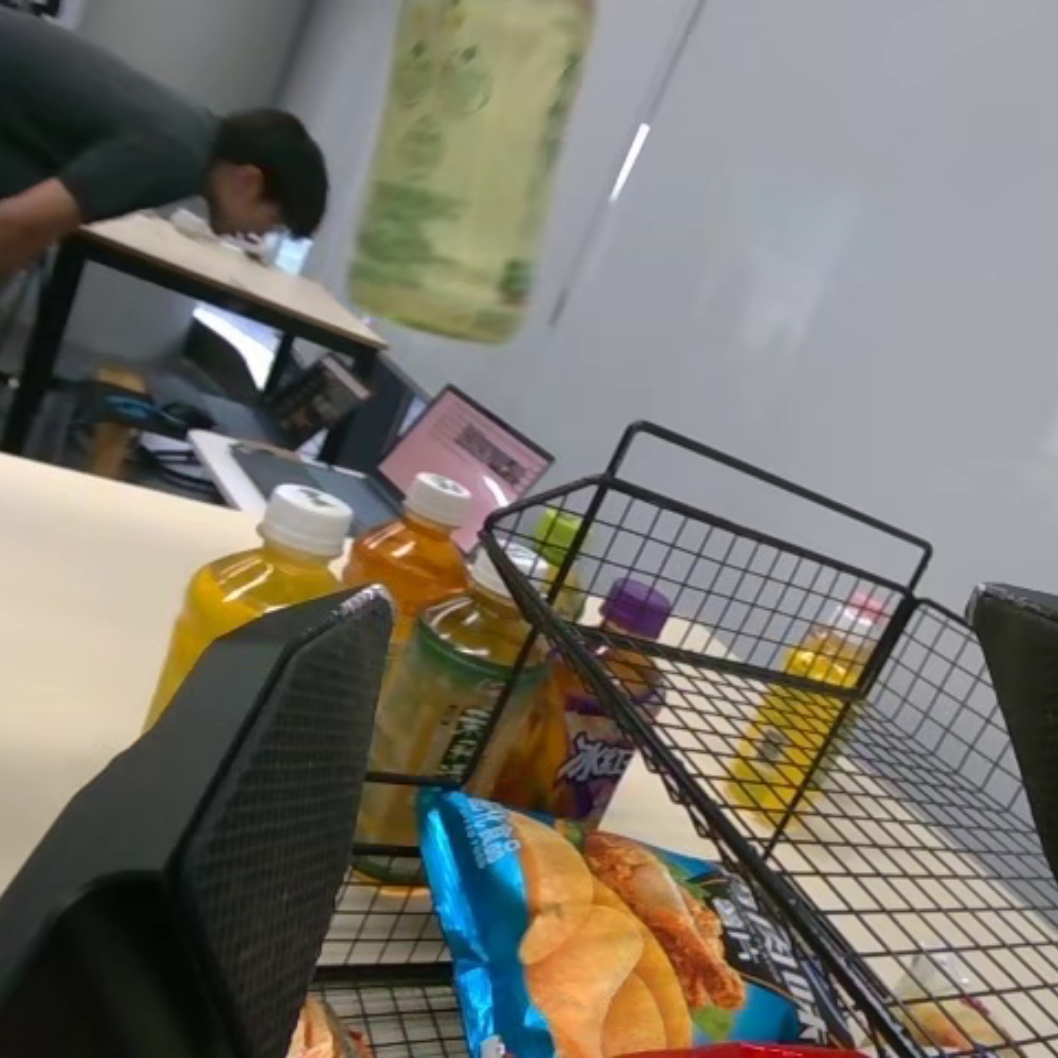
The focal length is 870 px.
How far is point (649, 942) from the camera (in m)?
0.275
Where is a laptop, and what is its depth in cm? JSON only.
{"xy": [457, 439], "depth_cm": 143.7}
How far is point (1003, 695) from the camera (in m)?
0.098
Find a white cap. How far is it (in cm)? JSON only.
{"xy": [311, 523], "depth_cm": 31.2}
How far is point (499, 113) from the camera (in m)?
0.249
